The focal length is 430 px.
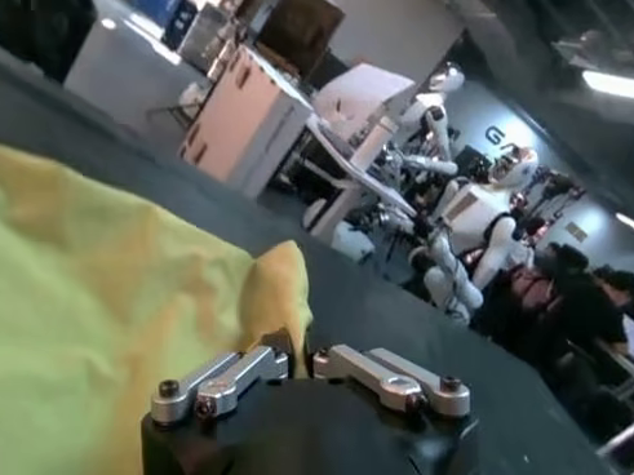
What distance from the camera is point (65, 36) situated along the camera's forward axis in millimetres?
1555

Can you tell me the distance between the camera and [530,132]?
7341 millimetres

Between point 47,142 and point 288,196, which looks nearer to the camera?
point 47,142

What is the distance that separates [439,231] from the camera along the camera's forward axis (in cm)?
179.6

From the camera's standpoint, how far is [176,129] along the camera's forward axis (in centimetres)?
330.4

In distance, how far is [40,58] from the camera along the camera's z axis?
1.482m

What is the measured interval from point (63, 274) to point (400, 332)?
1.330 feet

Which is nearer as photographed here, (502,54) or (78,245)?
(78,245)

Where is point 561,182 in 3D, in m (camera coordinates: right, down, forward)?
(1.369, -0.309, 2.509)

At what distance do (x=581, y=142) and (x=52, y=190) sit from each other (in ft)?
26.745

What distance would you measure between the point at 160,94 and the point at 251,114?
2967 millimetres

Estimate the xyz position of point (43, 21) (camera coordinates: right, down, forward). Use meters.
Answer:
(-0.977, -0.772, 1.423)

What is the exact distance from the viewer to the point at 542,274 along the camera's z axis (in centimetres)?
315.0

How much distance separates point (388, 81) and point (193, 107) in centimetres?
180.6

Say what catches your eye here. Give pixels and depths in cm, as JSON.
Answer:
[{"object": "T-shirt", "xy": [34, 297], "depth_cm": 21.7}]

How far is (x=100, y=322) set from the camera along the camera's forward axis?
0.777 feet

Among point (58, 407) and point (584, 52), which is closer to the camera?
point (58, 407)

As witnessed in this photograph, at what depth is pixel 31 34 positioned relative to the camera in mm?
1399
